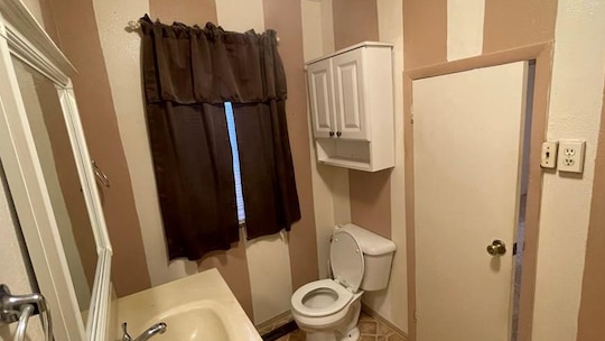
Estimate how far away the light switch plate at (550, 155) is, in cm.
117.6
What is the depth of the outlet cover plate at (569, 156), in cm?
111.8
